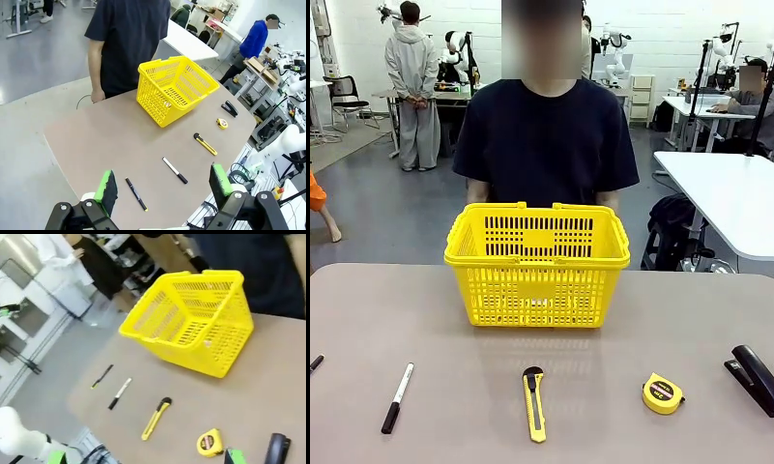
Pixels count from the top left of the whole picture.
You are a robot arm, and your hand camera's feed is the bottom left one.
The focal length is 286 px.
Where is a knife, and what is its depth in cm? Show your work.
Location: (156, 419)
Edges: (142, 439), (169, 398)
Apparent size = √((169 − 142)² + (439 − 398)²) = 49 px
True size ≈ 14.4 cm
Depth = focal length × true size ÷ apparent size = 286 × 14.4 ÷ 49 = 84.0 cm
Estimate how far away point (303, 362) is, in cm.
62.3
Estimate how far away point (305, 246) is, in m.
0.724
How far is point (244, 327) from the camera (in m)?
0.744
